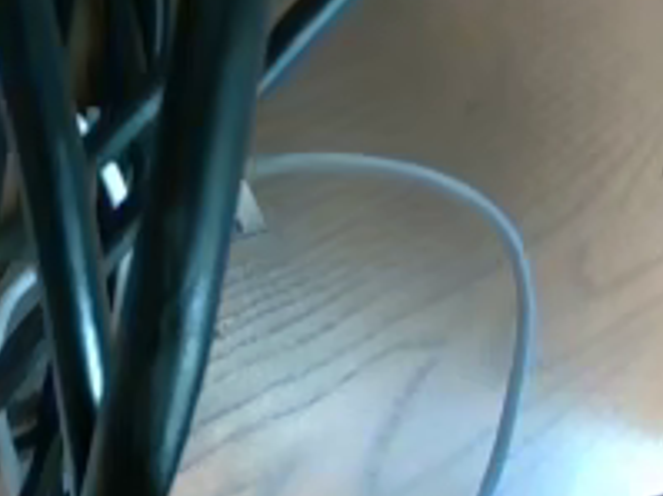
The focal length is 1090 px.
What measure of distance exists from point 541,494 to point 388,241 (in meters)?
0.241

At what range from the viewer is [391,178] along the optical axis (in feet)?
1.011

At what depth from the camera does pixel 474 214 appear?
0.366 metres

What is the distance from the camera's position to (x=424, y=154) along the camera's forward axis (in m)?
0.322

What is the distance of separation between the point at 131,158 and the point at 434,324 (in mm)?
196

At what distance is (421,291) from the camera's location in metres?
0.343

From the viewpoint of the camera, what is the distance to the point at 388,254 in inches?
12.50

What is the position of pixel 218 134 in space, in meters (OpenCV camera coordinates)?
(-0.008, -0.008, 0.077)

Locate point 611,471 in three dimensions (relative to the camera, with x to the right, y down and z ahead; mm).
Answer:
(144, 119, 621)

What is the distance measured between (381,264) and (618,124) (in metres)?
0.205

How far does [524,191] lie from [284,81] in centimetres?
17.3

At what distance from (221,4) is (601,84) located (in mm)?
397

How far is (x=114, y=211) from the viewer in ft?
0.591

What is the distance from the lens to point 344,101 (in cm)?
27.5

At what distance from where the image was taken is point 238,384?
261mm

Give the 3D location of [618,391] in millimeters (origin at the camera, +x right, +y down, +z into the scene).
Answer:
(141, 73, 594)

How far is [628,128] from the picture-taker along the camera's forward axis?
49.9cm

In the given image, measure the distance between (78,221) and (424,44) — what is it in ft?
0.737
